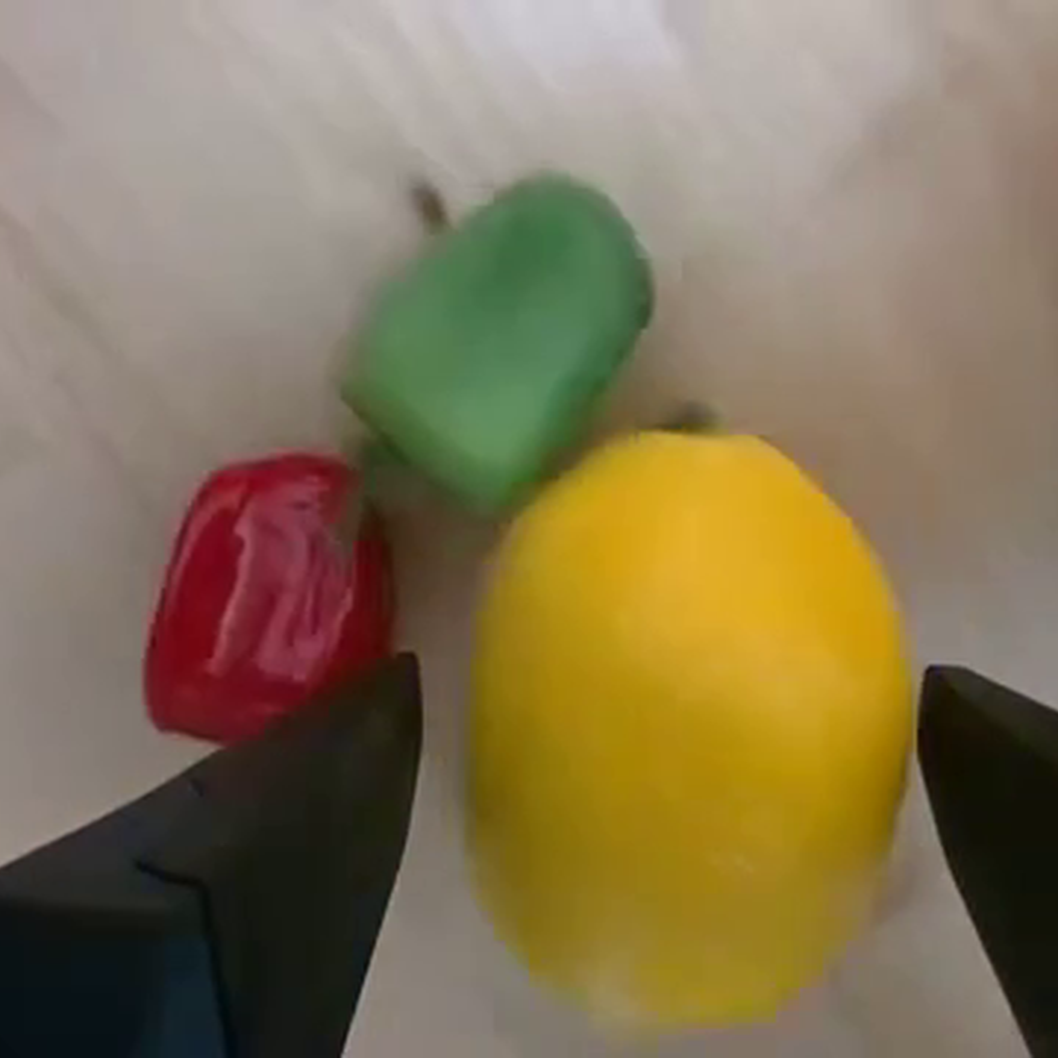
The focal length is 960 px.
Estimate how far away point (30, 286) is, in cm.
11.3
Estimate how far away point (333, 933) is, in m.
0.079
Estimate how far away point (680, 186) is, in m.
0.112
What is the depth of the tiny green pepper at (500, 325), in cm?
10.2
